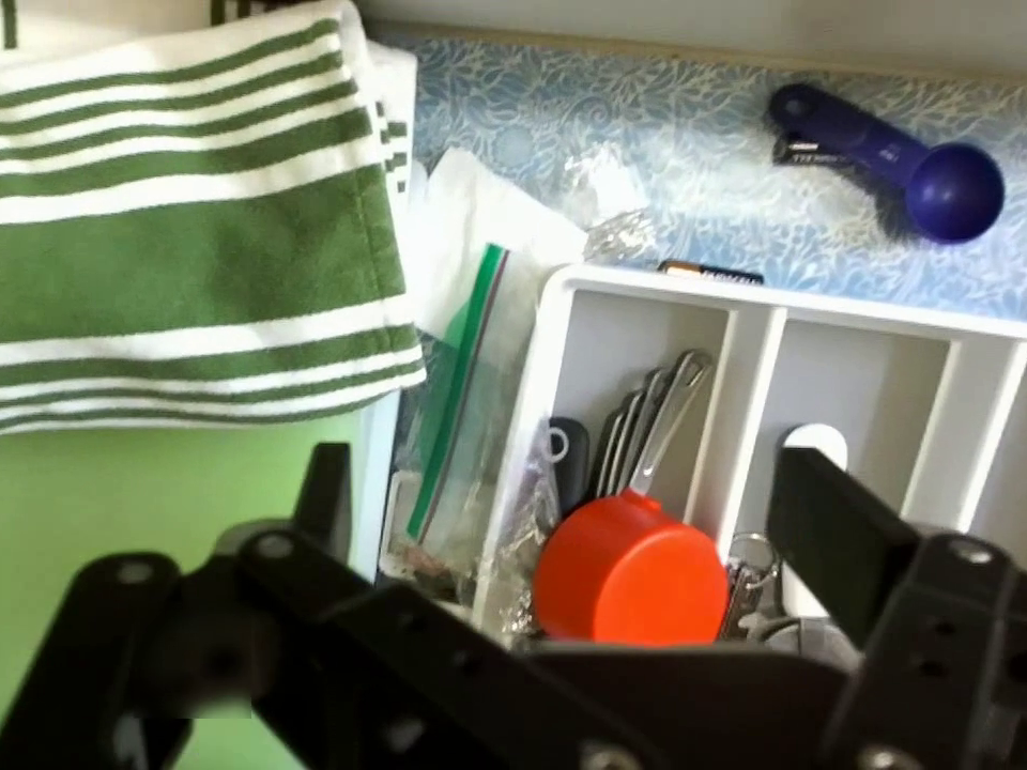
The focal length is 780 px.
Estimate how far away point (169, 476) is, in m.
0.43
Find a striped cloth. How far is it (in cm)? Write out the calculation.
Location: (78, 231)
Endpoints: (48, 55), (88, 426)
Span in the image = √((88 − 48)² + (426 − 55)²) = 373 px
True span ≈ 17.0 cm
Distance from the camera = focal length × true span ÷ span in the image = 780 × 17.0 ÷ 373 = 35.5 cm
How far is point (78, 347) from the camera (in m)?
0.35
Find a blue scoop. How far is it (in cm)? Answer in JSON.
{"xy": [948, 178], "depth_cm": 36.7}
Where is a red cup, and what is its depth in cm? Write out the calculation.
Location: (630, 579)
Endpoints: (539, 561), (726, 575)
Span in the image = √((726 − 539)² + (575 − 561)²) = 188 px
True span ≈ 9.3 cm
Distance from the camera = focal length × true span ÷ span in the image = 780 × 9.3 ÷ 188 = 38.6 cm
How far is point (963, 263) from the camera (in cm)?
38.5
